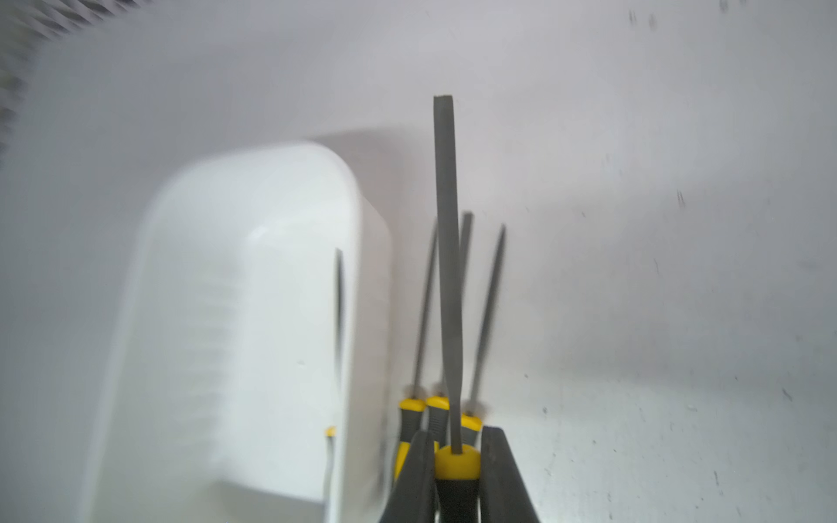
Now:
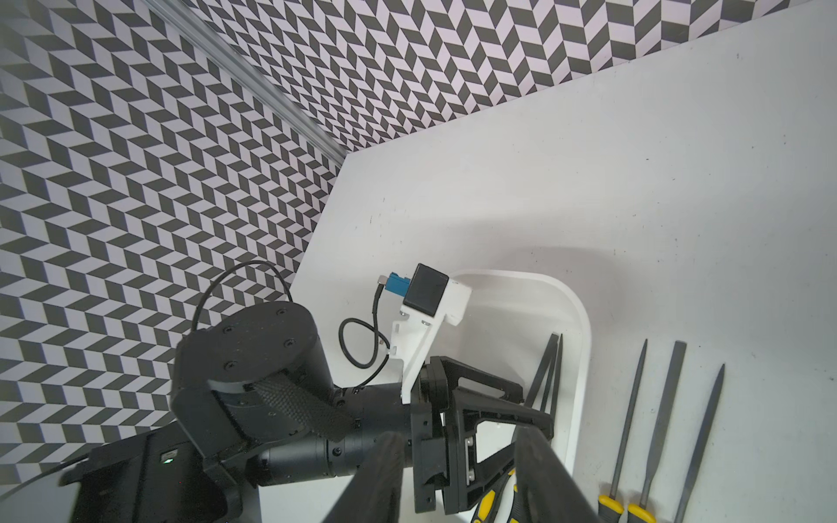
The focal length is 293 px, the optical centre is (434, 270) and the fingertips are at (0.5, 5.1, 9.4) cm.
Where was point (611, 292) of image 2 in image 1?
[399, 172]
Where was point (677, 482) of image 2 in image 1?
[471, 356]
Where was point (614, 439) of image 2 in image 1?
[412, 338]
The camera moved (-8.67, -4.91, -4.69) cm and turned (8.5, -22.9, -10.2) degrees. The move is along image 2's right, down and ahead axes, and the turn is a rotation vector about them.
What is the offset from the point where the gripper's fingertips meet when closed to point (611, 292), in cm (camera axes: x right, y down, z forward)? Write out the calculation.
Match in image 1: (399, 172)
Lens distortion: small
With the camera's turn undone = (399, 172) rotated by (-8.5, 22.9, 10.2) degrees = (532, 222)
Parallax in x = 532 - 611 = -79 px
Pixels from centre = 532 - 434 = 98 px
Depth = (focal length × move right - pixels from centre × move ahead) / parallax = (293 × (-8.67) - 98 × (-4.69)) / (-79) = (-2540.31 - (-459.62)) / (-79) = -2080.69 / (-79) = 26.3 cm
Right of the camera ≈ 15.8 cm
Down from the camera ≈ 1.8 cm
Offset = (right, down, depth) - fingertips = (15.8, 1.8, 26.3) - (0.5, 5.1, 9.4) = (15.3, -3.3, 16.9) cm
If I closed now, would that point be between the fingertips? no
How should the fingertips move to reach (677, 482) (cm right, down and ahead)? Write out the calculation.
Match in image 1: (471, 356)
Lens distortion: small
With the camera's turn undone = (471, 356) rotated by (-8.5, 22.9, 10.2) degrees = (585, 440)
Parallax in x = 585 - 677 = -92 px
Pixels from centre = 585 - 434 = 151 px
Depth = (focal length × move right - pixels from centre × move ahead) / parallax = (293 × (-8.67) - 151 × (-4.69)) / (-92) = (-2540.31 - (-708.19)) / (-92) = -1832.12 / (-92) = 19.9 cm
Right of the camera ≈ 16.5 cm
Down from the camera ≈ 13.5 cm
Offset = (right, down, depth) - fingertips = (16.5, 13.5, 19.9) - (0.5, 5.1, 9.4) = (16.0, 8.4, 10.5) cm
If I closed now, would that point be between the fingertips? no
